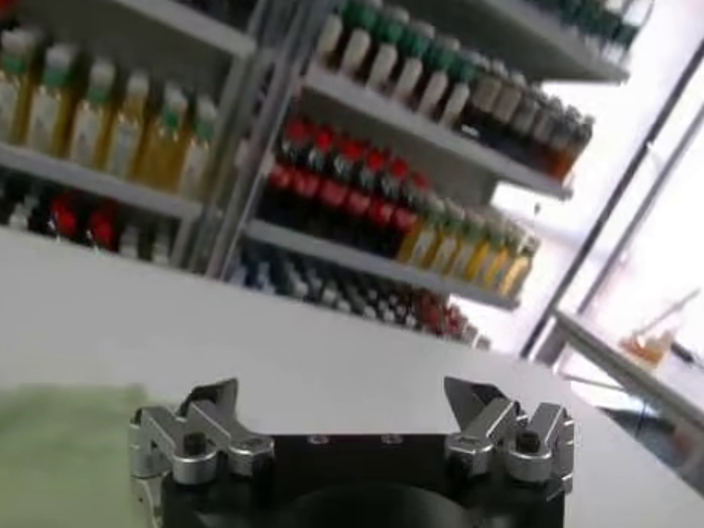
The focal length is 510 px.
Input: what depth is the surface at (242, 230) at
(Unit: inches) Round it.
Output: 41 inches
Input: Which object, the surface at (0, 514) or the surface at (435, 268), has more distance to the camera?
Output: the surface at (435, 268)
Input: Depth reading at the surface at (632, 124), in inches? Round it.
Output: 89 inches
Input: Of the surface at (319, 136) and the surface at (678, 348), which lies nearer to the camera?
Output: the surface at (319, 136)
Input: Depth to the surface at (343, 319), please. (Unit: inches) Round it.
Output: 26 inches
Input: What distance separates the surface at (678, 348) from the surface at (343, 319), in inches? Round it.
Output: 52 inches
